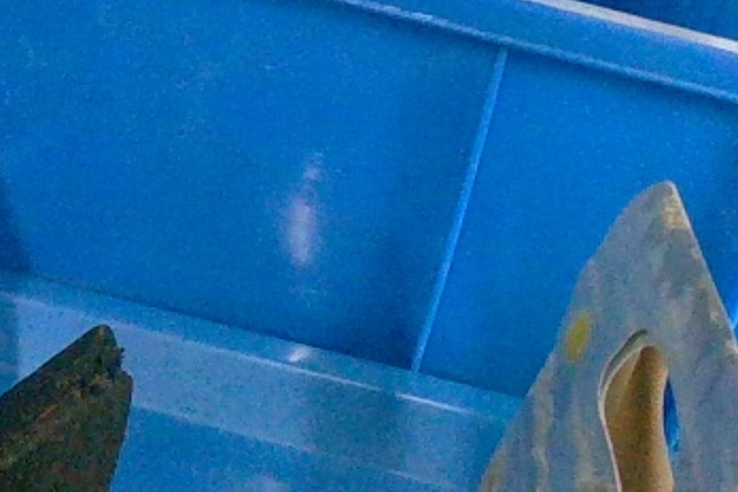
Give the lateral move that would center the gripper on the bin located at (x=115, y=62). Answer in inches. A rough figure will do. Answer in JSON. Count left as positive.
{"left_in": 4}
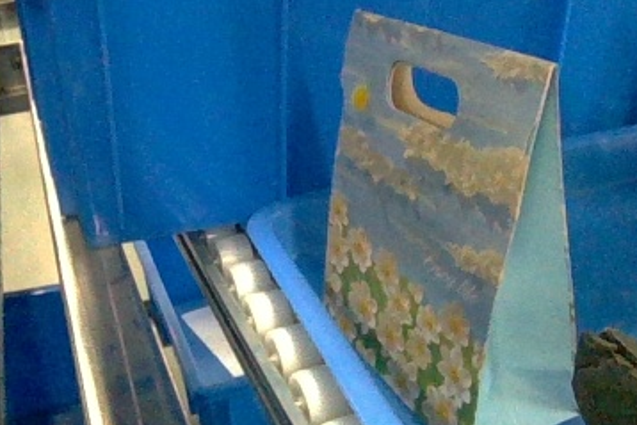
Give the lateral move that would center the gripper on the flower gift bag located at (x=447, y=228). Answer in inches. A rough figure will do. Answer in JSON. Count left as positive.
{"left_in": -3}
